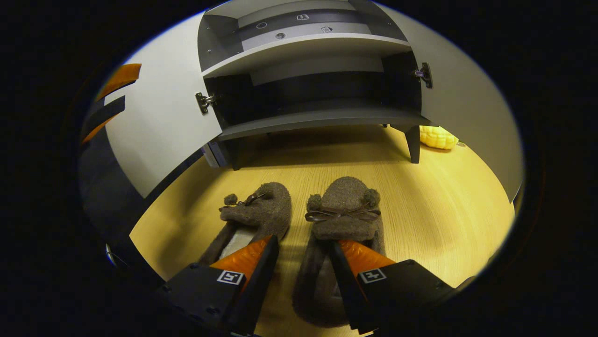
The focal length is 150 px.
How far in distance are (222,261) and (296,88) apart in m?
0.561

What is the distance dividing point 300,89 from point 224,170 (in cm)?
40.8

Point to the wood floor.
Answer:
[444,205]

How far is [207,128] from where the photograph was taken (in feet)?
0.920

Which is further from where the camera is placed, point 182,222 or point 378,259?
point 182,222

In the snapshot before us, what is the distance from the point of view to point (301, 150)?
0.429m

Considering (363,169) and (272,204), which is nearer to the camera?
(272,204)

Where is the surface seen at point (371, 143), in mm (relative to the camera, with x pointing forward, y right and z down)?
(388, 205, -93)

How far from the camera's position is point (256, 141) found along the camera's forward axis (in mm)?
578

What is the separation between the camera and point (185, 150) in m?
0.230

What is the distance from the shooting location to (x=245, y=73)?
1.279ft

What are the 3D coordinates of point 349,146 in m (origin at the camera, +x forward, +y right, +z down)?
(0.396, 0.139, -0.082)

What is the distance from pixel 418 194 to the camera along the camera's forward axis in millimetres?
207

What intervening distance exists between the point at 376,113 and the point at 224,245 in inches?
14.50

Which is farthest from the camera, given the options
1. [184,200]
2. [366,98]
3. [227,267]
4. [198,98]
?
[366,98]

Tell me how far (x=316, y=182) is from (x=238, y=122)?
30.5 centimetres

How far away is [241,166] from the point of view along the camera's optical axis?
423 mm

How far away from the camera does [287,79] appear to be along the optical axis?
1.430ft
